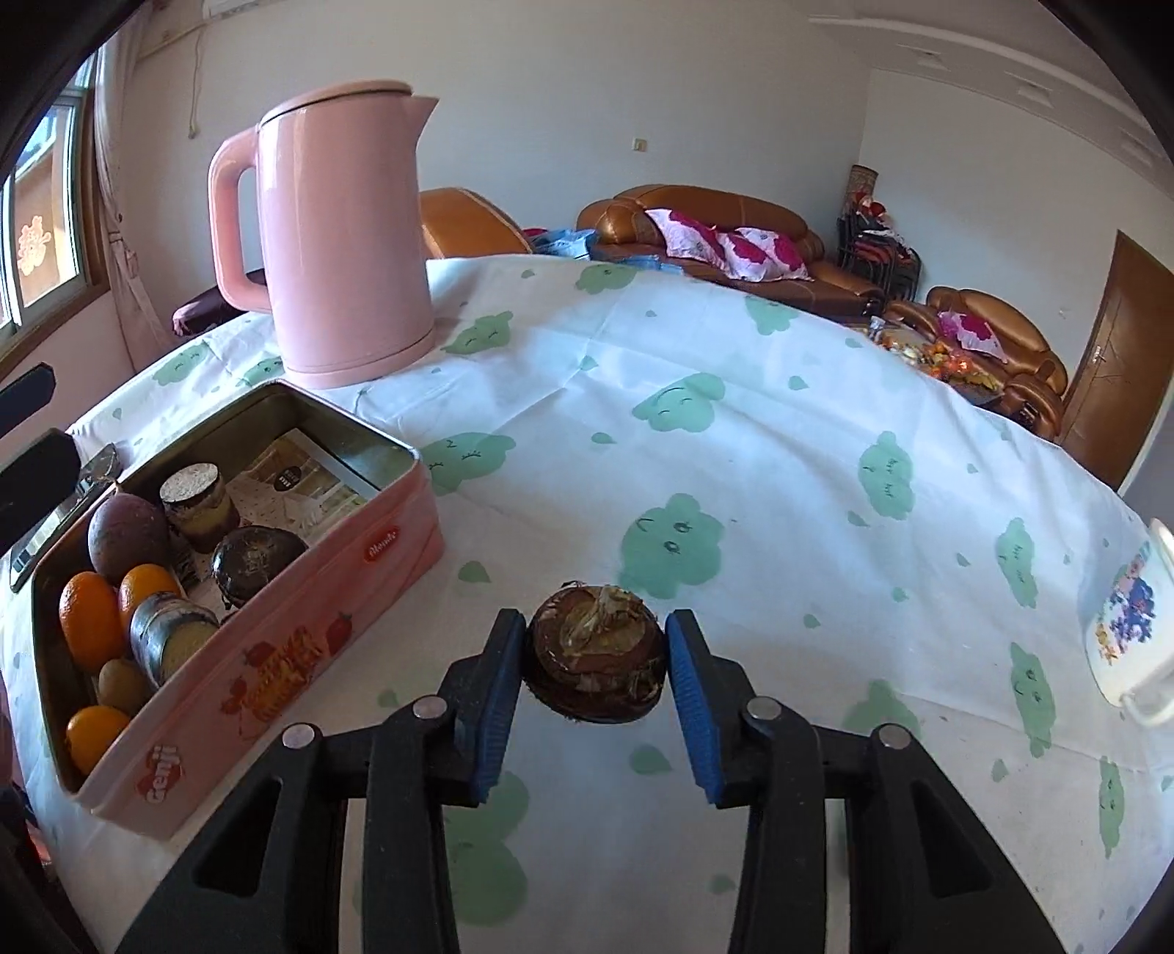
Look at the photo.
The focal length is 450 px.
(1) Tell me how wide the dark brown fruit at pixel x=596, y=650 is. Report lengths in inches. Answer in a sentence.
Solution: To grasp the dark brown fruit at pixel x=596, y=650, the gripper must open about 1.4 in.
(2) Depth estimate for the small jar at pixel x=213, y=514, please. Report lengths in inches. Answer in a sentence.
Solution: The small jar at pixel x=213, y=514 sits 6.4 in from the camera.
